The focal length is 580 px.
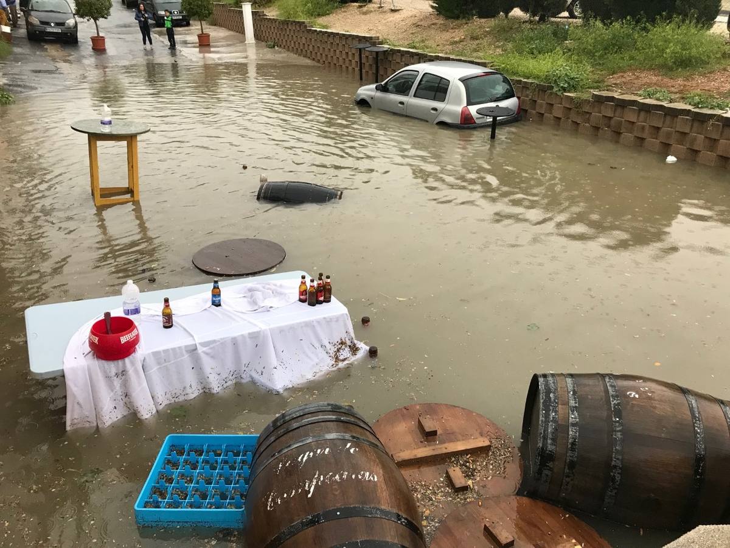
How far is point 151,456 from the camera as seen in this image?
4082mm

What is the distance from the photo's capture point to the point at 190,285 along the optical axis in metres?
6.08

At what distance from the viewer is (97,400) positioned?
425 centimetres

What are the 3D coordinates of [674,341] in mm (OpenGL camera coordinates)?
(2904, -631, -5414)

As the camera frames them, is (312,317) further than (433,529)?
Yes

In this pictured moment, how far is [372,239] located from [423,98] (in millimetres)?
6688

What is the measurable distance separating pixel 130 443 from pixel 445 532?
2.33 m

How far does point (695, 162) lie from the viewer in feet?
34.8

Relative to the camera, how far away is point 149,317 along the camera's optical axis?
4711 millimetres

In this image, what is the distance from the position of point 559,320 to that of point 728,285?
7.21ft

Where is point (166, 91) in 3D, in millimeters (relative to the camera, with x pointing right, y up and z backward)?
(-5731, 5273, -16688)

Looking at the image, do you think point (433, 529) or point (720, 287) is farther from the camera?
point (720, 287)

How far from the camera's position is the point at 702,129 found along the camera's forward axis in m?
10.4

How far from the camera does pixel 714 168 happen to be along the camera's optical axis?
1031 cm

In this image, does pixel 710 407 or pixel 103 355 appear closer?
pixel 710 407

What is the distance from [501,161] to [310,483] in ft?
29.6

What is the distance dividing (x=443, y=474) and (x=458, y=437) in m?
0.34

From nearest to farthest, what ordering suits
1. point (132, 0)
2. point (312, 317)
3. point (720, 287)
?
point (312, 317), point (720, 287), point (132, 0)

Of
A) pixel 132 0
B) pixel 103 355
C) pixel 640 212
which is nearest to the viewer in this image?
pixel 103 355

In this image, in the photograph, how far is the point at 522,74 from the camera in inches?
542

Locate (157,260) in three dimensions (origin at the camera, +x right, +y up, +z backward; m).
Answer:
(-2.50, 0.16, -6.94)

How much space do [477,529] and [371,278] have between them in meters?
3.51

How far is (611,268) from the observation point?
268 inches
